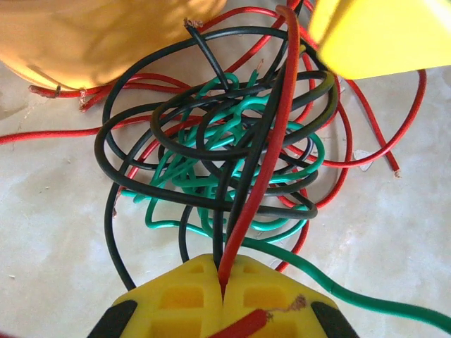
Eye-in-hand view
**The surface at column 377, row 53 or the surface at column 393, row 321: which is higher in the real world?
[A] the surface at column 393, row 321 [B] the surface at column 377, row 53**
B

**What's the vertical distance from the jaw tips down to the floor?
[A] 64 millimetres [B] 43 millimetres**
B

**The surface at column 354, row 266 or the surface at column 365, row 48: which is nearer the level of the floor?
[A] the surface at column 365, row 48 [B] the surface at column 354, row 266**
B

